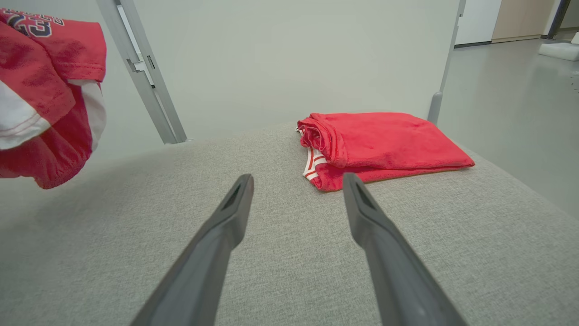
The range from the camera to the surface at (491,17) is 278.9cm.
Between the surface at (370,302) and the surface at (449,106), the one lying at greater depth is the surface at (449,106).
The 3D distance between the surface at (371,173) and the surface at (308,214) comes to 9.6cm.
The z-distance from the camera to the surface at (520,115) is 151.2cm.
